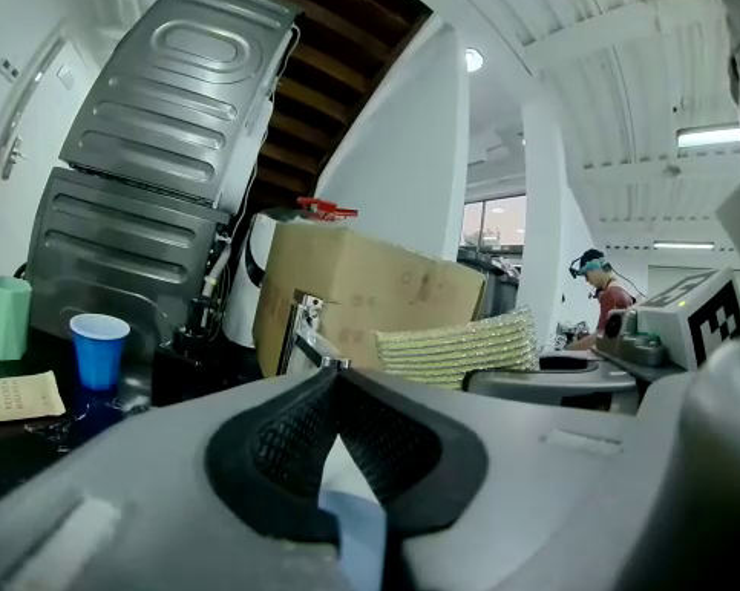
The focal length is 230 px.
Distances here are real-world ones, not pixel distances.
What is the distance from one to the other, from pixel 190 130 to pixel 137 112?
0.517ft

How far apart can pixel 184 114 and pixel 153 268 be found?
40.6 cm

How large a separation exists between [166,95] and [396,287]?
0.750 meters

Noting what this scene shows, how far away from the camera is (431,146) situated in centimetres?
98.1

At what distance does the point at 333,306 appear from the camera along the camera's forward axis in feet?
1.383

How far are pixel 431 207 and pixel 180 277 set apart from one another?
0.960m

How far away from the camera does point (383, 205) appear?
124.0 cm

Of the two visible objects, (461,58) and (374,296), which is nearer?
(374,296)

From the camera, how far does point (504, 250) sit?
4095 millimetres

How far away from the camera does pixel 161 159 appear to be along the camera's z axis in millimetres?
353

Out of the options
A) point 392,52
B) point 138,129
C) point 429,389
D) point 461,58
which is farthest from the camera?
point 392,52

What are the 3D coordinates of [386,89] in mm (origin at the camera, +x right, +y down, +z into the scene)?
(184, -1531, 1335)

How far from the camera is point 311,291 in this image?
45.5cm

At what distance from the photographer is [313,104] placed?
1268 mm

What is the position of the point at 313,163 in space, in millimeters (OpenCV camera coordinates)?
(-485, -1177, 1789)

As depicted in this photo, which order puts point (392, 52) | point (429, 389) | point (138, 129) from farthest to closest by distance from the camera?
point (392, 52) → point (138, 129) → point (429, 389)

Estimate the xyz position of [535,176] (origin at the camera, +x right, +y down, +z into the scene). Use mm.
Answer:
(1146, -741, 1290)

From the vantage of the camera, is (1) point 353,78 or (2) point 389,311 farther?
(1) point 353,78

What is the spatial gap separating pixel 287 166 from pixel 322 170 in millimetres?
322

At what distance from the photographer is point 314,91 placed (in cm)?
124.0

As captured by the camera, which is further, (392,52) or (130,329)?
(392,52)

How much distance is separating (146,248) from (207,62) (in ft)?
1.784

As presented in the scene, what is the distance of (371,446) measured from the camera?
0.088 m
